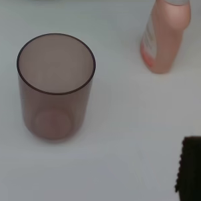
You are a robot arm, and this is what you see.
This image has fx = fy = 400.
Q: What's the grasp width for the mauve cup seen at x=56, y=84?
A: Probably around 6.2 centimeters.
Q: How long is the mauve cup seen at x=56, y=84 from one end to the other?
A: around 10.9 centimeters
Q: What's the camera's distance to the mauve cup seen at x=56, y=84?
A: 41.3 centimeters or so.
